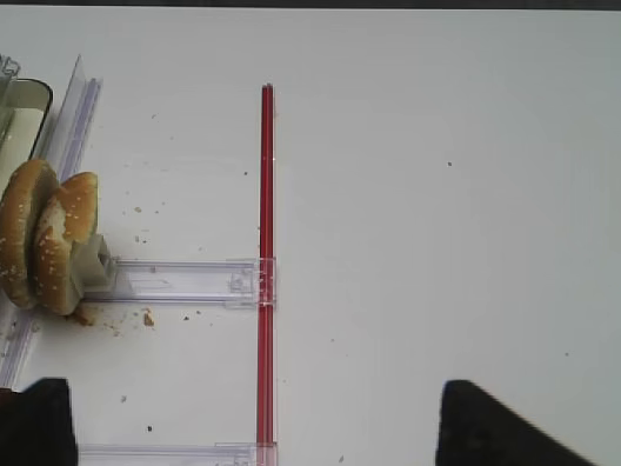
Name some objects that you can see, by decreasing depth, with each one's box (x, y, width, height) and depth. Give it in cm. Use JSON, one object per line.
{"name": "clear plastic rail", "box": [45, 56, 57, 125], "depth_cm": 49.6}
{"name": "clear plastic rail", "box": [84, 259, 191, 48], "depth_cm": 41.1}

